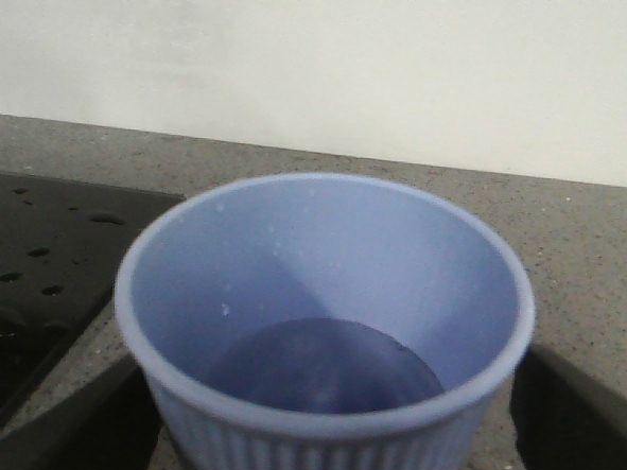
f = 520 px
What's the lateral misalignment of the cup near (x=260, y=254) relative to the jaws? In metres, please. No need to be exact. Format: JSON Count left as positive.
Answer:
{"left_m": 0.02}
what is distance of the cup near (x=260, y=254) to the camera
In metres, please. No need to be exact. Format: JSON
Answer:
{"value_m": 0.12}
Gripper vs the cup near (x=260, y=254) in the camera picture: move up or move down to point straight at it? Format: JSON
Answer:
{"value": "up"}
